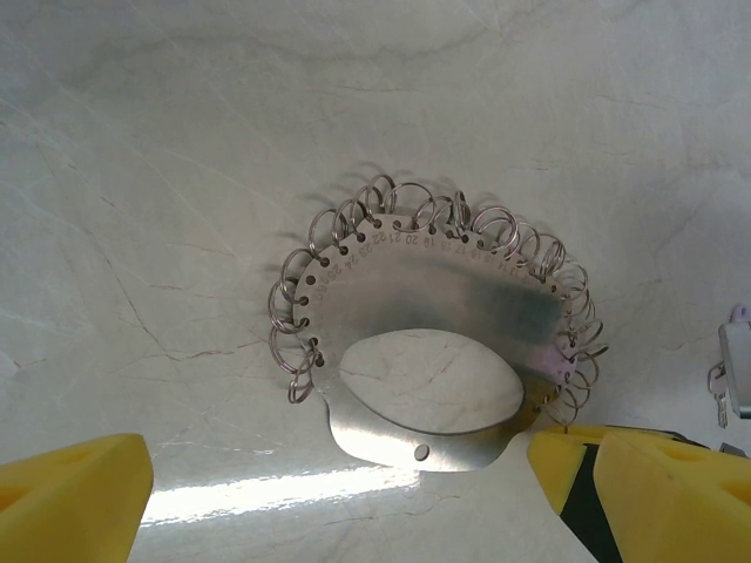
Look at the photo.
hmm, the pale block near [737, 351]... left of my hand or right?
right
From the jaws, how far left or right is the key near [718, 393] (m)?
0.263 right
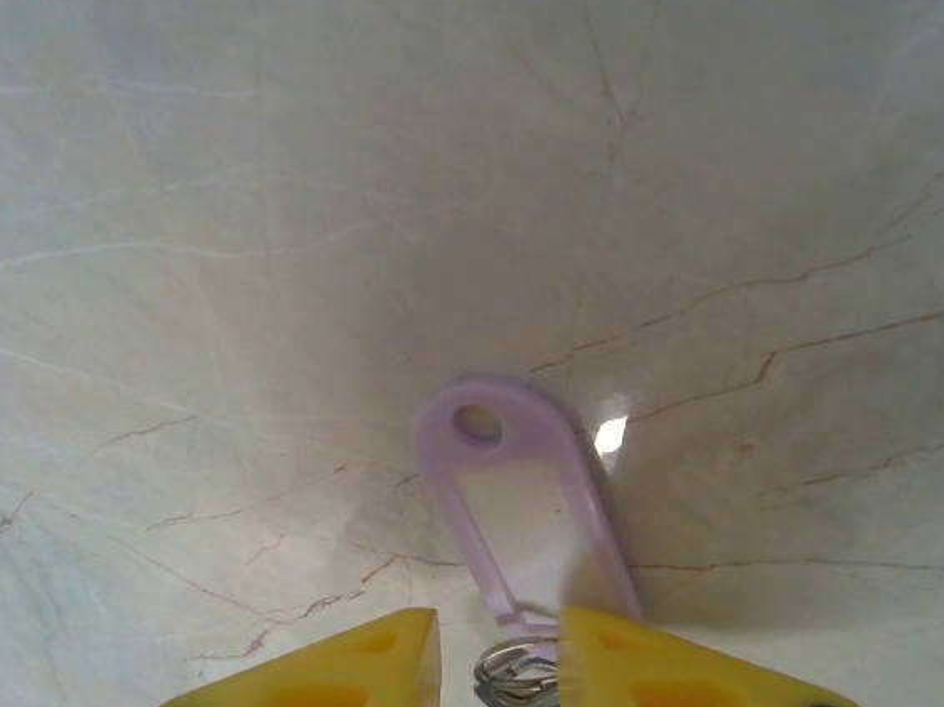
From the jaws, how far left or right is the lilac key near [519, 492] (m)?
0.003 right
